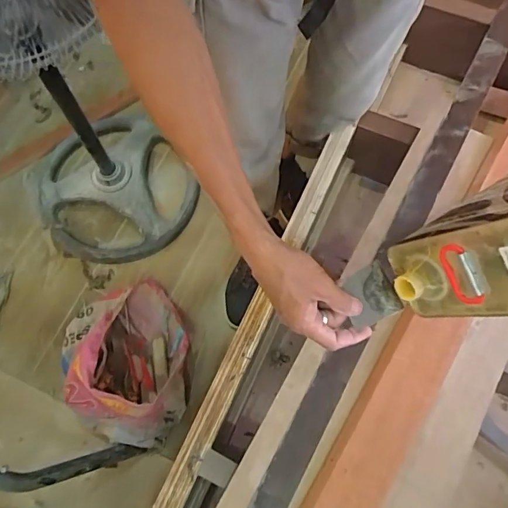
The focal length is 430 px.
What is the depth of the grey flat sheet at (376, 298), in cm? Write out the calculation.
Edge pixels: (355, 272), (380, 320)
Physical size: about 5.8 cm
Apparent size = sqrt((380 - 355)^2 + (320 - 272)^2) = 54 px
Distance from the camera = focal length * physical size / apparent size = 430 * 5.8 / 54 = 46.2 cm
